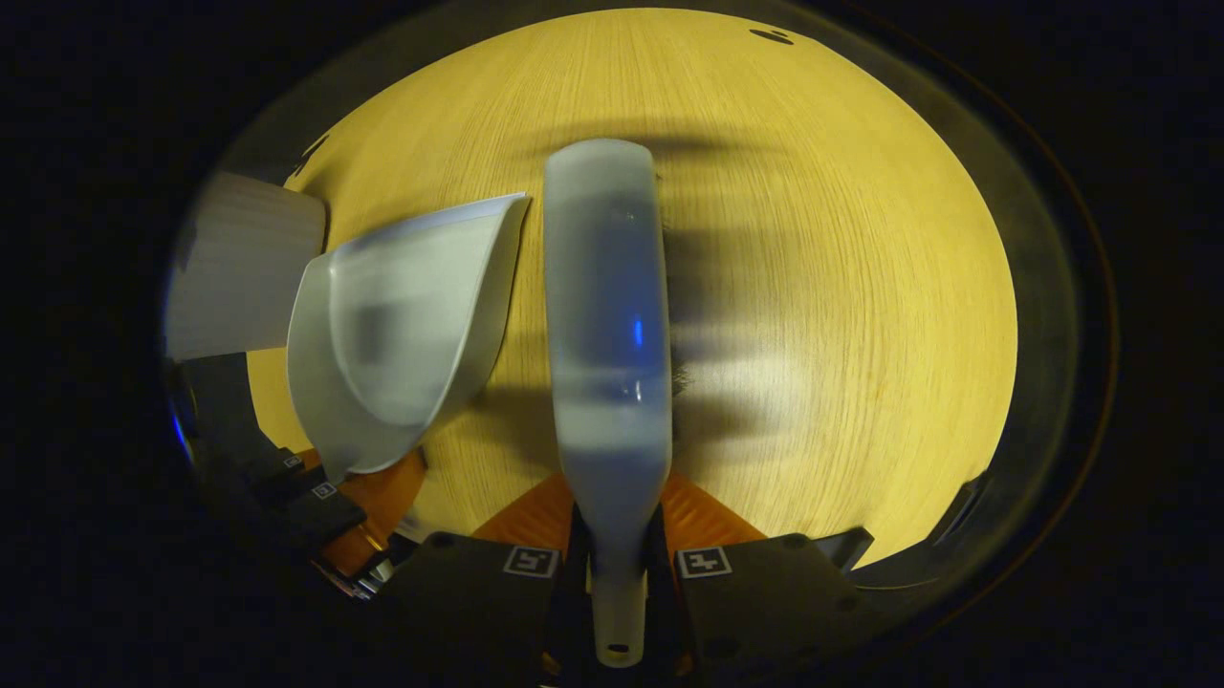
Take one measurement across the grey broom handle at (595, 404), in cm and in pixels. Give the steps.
Real size ~ 3.4 cm
Edge pixels: (553, 407), (671, 399)
Size in pixels = sqrt((671 - 553)**2 + (407 - 399)**2) = 118 px
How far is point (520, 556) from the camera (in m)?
0.060
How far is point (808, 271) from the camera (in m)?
0.112
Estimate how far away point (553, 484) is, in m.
0.113
